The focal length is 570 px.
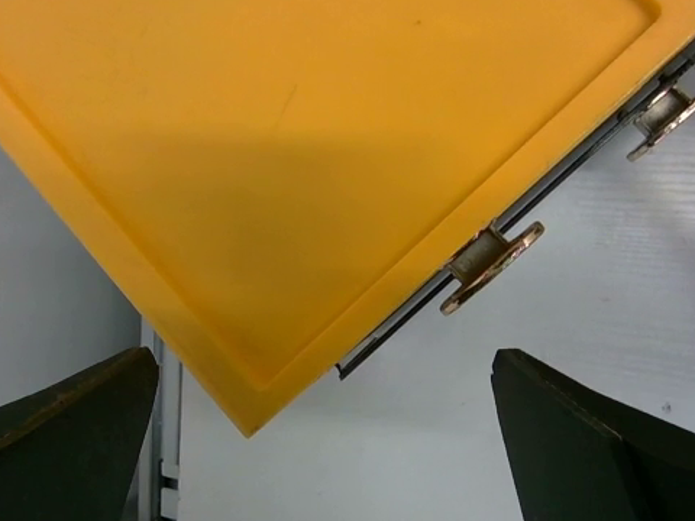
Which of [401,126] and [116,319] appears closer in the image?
[401,126]

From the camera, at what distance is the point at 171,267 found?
0.164 meters

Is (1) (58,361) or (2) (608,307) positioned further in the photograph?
(1) (58,361)

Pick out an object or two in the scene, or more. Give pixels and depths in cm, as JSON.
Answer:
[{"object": "drawer box", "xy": [310, 132], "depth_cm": 15.1}]

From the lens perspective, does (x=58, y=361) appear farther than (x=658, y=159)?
Yes

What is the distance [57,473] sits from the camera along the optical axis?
0.098m

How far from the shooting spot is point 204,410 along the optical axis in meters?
0.338

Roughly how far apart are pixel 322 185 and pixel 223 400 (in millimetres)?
66

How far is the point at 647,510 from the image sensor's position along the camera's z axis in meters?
0.073

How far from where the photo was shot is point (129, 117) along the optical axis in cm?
16.5

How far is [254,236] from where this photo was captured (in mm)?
156

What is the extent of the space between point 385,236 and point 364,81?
0.130 feet

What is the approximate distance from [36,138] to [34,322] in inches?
9.62

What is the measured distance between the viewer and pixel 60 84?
170 millimetres

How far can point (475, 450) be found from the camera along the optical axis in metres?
0.294

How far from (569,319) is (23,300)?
331 mm

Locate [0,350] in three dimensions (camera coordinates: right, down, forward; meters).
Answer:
(-0.219, 0.057, 0.350)

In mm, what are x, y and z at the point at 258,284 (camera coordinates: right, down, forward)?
(-25, 7, 156)
